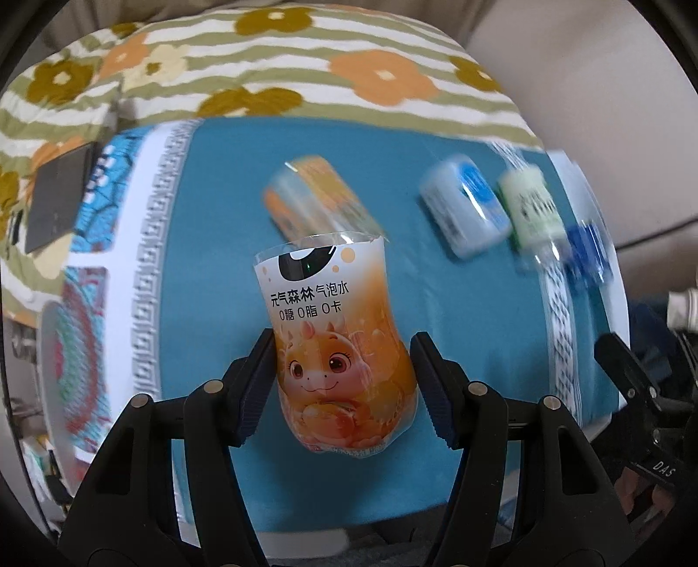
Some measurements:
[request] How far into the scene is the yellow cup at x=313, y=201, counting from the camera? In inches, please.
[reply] 6.6
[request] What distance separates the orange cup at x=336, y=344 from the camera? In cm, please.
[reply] 8.6
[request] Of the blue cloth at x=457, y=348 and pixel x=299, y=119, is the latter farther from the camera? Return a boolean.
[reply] true
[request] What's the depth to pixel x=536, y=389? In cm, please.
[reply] 22.1
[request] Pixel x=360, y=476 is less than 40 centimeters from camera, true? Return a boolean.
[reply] true
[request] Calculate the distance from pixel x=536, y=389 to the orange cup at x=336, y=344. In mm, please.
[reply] 276
